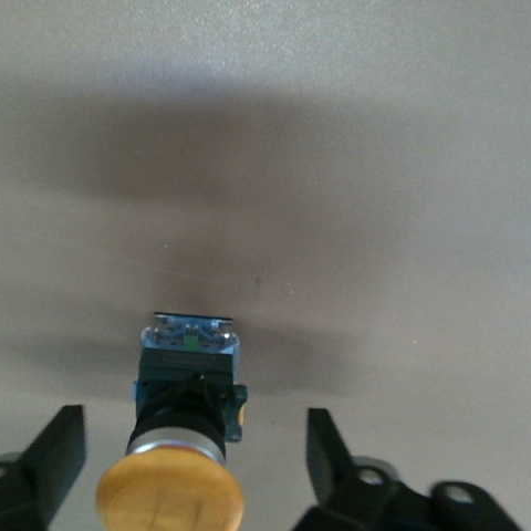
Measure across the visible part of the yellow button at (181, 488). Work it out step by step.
Real size: about 3.6 cm
Endpoints: (97, 488), (240, 488)
Apparent size = 240 - 97 = 143 px
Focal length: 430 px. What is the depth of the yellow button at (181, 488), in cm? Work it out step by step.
Distance = focal length * real size / apparent size = 430 * 3.6 / 143 = 10.8 cm
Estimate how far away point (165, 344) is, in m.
0.154
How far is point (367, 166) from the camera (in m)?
0.151
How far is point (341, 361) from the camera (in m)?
0.184
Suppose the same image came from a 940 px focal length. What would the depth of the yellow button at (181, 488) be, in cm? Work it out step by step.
Distance = focal length * real size / apparent size = 940 * 3.6 / 143 = 23.7 cm
